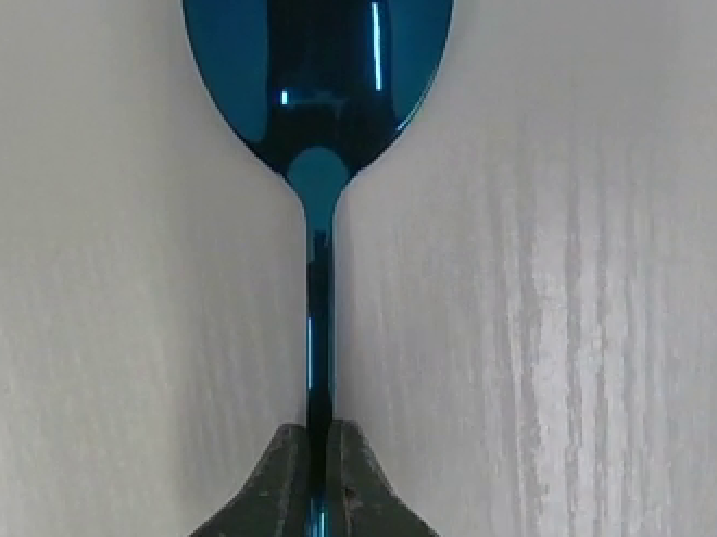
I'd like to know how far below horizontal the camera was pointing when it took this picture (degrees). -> 78 deg
